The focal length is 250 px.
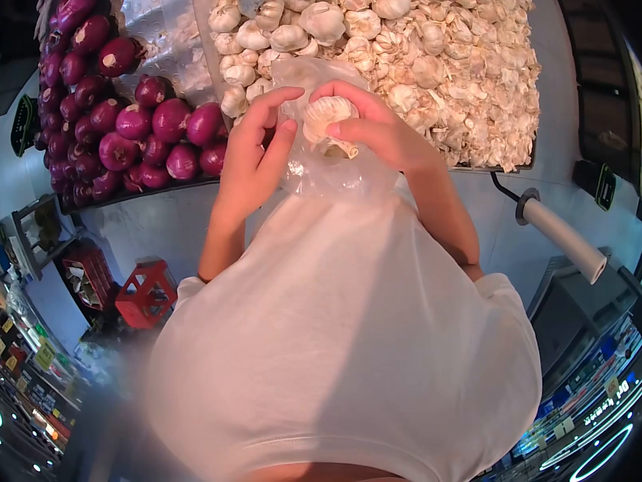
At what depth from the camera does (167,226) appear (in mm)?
1621

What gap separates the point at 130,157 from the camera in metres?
0.436

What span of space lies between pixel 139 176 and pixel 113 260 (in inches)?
78.77

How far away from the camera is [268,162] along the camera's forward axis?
232mm

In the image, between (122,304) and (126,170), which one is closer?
(126,170)

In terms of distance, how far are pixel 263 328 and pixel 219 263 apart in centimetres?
16.3

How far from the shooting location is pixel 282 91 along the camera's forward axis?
0.199m

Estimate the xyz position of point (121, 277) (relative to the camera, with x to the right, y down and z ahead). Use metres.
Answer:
(-1.930, 0.357, 1.792)

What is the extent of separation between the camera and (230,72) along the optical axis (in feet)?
0.972

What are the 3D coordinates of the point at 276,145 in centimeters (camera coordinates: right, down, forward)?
(-4.4, -9.6, 23.2)

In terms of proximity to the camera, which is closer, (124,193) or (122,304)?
(124,193)

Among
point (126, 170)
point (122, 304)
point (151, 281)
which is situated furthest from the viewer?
point (151, 281)

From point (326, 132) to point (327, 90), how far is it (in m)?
0.055

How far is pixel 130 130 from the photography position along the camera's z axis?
0.345m

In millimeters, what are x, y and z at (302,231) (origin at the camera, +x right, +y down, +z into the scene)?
(-21, -11, 292)

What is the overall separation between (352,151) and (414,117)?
25.7cm

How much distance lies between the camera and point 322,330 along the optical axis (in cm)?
19.6

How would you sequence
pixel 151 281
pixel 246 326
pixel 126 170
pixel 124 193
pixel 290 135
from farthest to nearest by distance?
pixel 151 281, pixel 124 193, pixel 126 170, pixel 290 135, pixel 246 326

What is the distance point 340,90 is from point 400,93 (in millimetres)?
179

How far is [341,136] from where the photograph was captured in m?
0.212

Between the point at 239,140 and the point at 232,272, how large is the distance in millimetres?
150

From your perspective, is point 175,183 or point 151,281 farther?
point 151,281

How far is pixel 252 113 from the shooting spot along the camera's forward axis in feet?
0.653
